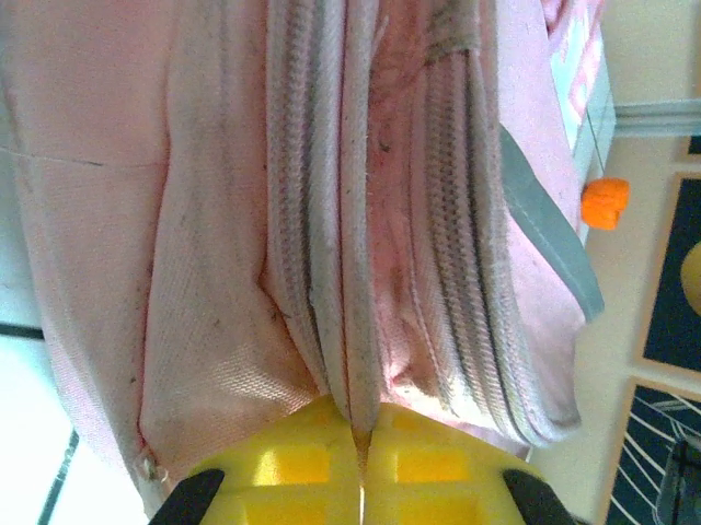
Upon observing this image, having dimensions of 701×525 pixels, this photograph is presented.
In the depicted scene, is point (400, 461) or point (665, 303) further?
point (665, 303)

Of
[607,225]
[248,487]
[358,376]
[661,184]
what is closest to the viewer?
[248,487]

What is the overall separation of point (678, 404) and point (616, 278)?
20.8 centimetres

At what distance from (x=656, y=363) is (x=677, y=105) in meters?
0.429

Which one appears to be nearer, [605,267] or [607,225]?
[607,225]

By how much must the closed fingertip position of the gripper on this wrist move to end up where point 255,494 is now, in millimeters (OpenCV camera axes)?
(-14, -3, -35)

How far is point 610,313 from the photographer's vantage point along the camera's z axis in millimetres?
716

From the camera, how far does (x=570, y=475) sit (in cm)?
68.7

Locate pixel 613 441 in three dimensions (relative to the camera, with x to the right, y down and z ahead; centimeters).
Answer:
(41.4, 27.6, 66.9)

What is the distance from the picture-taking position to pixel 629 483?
2.121ft

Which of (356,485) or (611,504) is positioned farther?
(611,504)

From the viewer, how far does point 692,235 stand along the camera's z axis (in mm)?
688

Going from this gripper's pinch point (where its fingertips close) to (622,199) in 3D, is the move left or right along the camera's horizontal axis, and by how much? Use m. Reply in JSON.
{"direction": "right", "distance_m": 0.392}

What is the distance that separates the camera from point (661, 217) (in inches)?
28.21

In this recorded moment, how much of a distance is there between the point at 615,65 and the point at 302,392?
778mm

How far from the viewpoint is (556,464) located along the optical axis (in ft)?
2.296

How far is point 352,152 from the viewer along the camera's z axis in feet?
0.270

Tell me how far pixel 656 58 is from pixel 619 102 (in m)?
0.114

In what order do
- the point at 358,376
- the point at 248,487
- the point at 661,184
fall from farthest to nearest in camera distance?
the point at 661,184 > the point at 358,376 > the point at 248,487

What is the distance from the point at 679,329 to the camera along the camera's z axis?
0.664 m

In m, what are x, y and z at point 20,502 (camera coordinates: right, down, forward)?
(-0.107, 0.078, 0.140)

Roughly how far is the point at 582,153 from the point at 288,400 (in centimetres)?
63.6

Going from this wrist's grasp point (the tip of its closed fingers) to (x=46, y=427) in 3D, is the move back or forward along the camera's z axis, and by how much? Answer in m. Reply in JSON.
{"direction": "forward", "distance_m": 0.049}

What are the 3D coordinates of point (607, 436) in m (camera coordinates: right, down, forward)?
(0.408, 0.271, 0.676)

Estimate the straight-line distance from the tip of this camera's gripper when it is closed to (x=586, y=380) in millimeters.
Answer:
746

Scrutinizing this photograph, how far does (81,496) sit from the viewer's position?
0.155 m

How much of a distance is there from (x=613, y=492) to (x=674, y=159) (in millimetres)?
553
